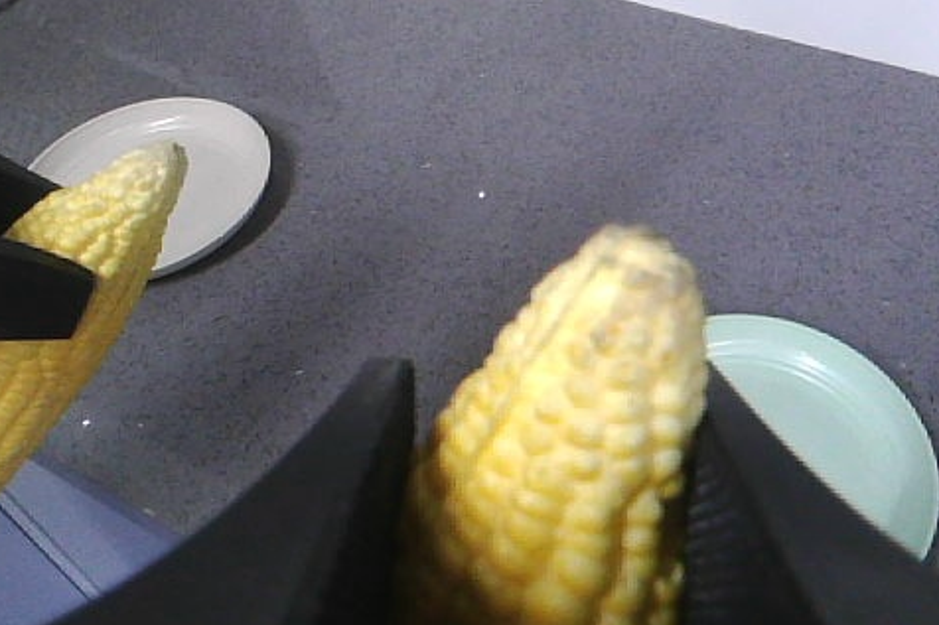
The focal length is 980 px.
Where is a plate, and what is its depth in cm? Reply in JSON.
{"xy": [829, 405], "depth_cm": 58.8}
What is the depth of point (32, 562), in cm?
104.6
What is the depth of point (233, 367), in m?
0.650
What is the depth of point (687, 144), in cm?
76.7
